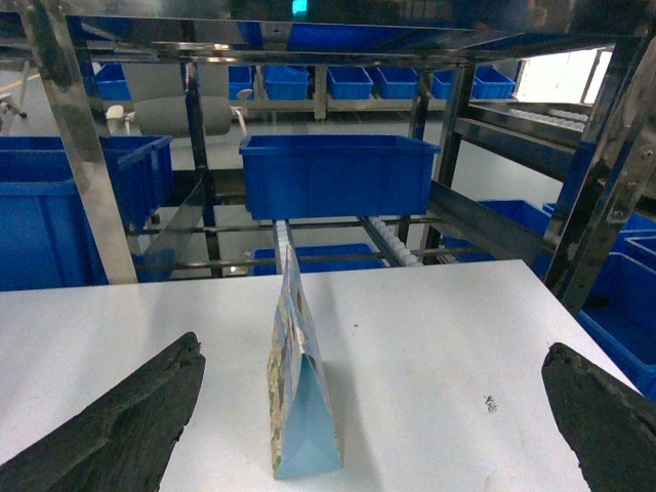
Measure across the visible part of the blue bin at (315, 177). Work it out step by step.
Actual size ≈ 44.0 cm
Endpoints: (245, 177), (429, 177)
Size in pixels = 429 − 245 = 184 px
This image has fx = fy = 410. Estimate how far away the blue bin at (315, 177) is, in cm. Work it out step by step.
Depth = focal length × actual size / size in pixels = 410 × 44.0 / 184 = 98.0 cm
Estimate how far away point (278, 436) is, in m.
0.344
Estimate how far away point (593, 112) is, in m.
0.551
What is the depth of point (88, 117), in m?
0.428
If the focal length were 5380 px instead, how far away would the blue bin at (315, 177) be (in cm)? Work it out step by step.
Depth = focal length × actual size / size in pixels = 5380 × 44.0 / 184 = 1286.5 cm
